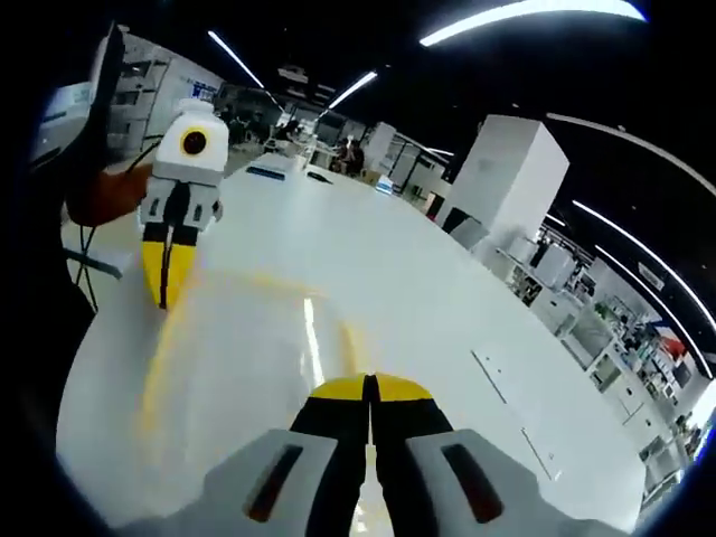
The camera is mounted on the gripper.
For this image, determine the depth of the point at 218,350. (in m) approximately 0.196 m
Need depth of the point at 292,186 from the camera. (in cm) approximately 84.5 cm
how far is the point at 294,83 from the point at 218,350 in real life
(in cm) approximately 702.6 cm
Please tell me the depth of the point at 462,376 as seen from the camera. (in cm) approximately 32.3 cm
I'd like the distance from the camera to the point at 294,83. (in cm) approximately 457.7 cm
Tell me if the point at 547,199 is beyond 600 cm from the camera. no
